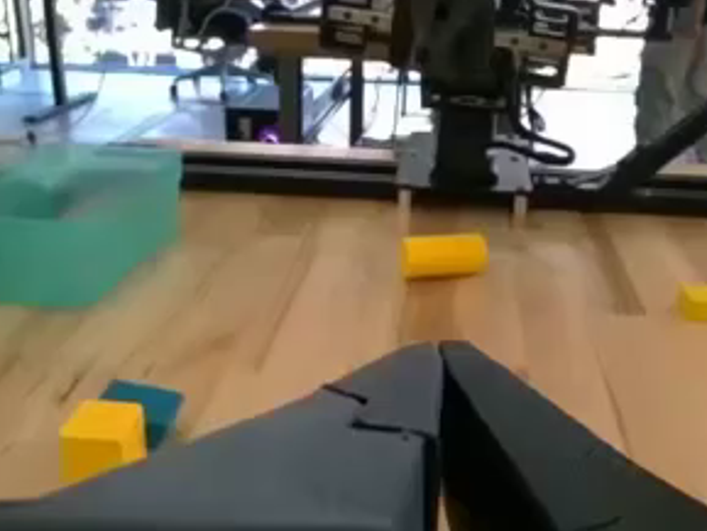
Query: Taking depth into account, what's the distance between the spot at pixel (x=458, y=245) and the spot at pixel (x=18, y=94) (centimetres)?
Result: 451.7
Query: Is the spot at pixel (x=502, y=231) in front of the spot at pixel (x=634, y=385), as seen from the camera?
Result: Nope
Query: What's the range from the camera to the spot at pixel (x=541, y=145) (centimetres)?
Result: 77.9
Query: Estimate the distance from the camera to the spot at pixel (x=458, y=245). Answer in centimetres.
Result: 59.5
